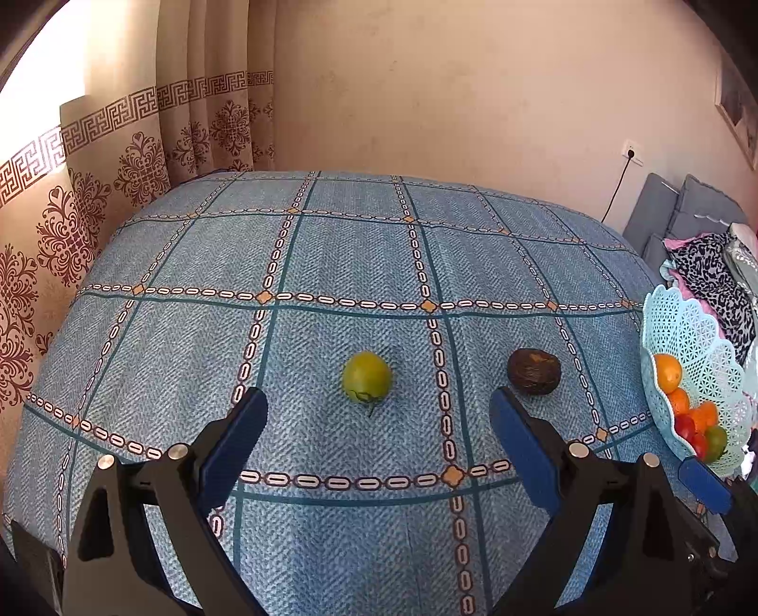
If I'm looking into the lens and want the small green tomato at (367, 375) moved next to the dark brown wrinkled fruit at (533, 368), do I move it to my right or left?
left

Horizontally speaking, is the dark brown wrinkled fruit at (533, 368) between the small green tomato at (367, 375) and the right edge of the image?
yes

